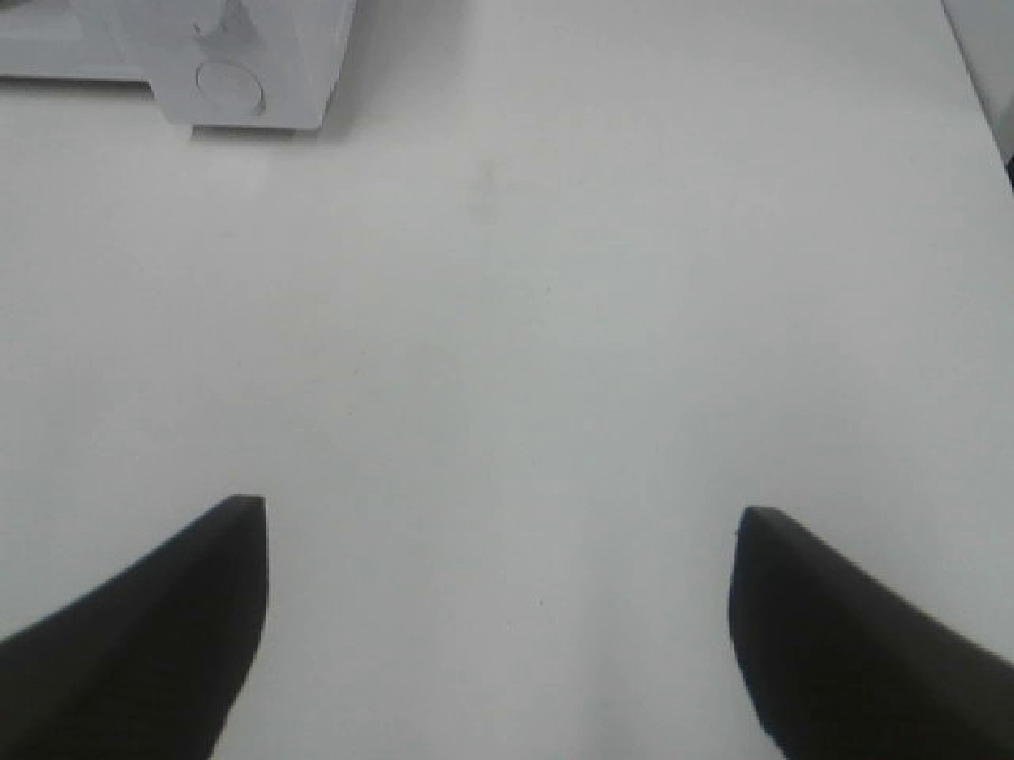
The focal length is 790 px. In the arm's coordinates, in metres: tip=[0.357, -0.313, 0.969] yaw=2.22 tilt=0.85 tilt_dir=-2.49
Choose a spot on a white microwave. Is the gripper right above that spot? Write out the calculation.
White microwave: pixel (224, 62)
Going straight down, the gripper lands at: (505, 711)
Offset right in the picture ≈ -0.151 m
Offset up in the picture ≈ 0.317 m
Picture right, in the arm's axes = (cos(yaw), sin(yaw)) = (cos(2.22), sin(2.22)) = (-0.605, 0.797)
Picture up, in the arm's axes = (-sin(yaw), cos(yaw)) = (-0.797, -0.605)
Move = offset right × picture right + offset up × picture up = -0.151 × (-0.605, 0.797) + 0.317 × (-0.797, -0.605) = (-0.161, -0.312) m
New position = tip + move = (0.357, -0.313) + (-0.161, -0.312) = (0.196, -0.625) m
Length of the move = √((-0.161)² + (-0.312)²) = 0.351 m
Lined up (within 0.02 m)? 0.351 ≥ 0.02, so no
